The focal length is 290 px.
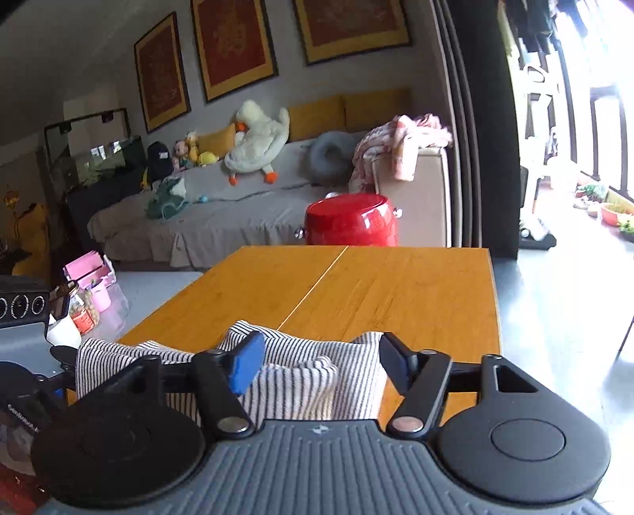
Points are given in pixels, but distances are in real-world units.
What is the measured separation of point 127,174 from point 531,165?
3.21m

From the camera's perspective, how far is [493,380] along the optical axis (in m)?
0.07

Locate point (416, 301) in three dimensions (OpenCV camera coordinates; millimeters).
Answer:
(106, 36, 315)

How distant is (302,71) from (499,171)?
1.36m

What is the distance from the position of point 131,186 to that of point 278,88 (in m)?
1.71

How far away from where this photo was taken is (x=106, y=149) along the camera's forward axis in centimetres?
224.8

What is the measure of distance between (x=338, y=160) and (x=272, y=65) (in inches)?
37.08

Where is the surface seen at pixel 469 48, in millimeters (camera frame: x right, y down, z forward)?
(621, -917, 852)

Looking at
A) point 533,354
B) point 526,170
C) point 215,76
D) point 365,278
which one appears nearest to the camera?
point 365,278

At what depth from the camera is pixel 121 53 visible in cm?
204.1

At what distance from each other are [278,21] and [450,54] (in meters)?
1.32

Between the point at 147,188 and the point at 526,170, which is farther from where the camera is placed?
the point at 147,188

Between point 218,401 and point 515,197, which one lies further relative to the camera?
point 515,197

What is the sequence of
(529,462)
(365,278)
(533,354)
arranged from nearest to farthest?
(529,462) < (365,278) < (533,354)

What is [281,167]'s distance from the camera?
5.864ft

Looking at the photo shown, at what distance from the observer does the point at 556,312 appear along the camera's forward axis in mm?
854

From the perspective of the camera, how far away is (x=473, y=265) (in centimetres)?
34.8

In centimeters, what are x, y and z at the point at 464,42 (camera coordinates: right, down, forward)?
(59.9, -93.8, 84.7)

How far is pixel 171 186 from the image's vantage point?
211.6 cm

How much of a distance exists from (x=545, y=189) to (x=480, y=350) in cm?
174.0

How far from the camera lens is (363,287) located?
1.198 feet

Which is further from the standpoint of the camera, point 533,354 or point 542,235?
point 542,235

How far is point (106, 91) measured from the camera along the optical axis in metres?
2.22
